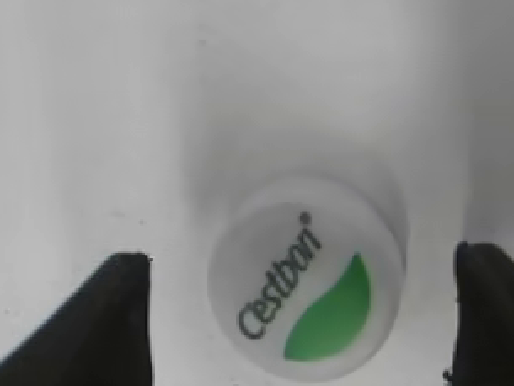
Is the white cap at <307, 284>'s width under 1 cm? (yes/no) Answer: No
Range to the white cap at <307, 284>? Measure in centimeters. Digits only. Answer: 12.8
